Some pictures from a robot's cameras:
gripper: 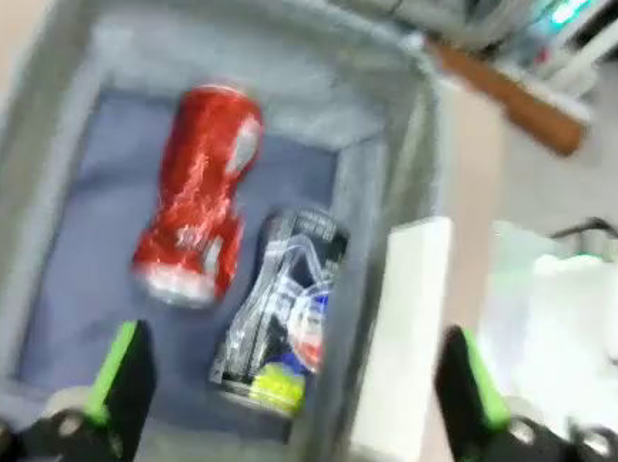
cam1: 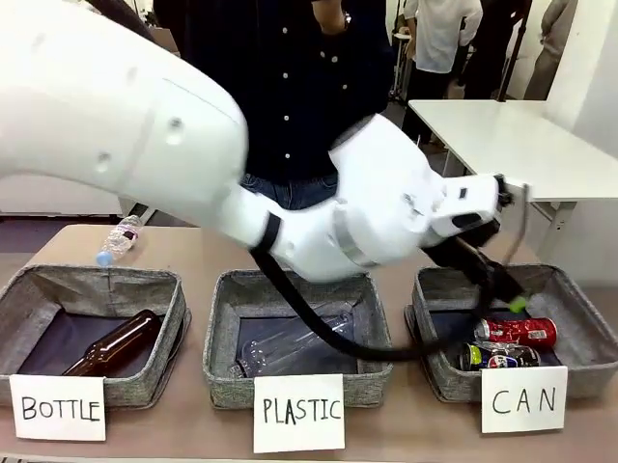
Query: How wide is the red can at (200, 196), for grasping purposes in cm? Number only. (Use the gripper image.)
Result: 4.4
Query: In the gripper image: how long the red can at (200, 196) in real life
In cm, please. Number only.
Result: 12.6
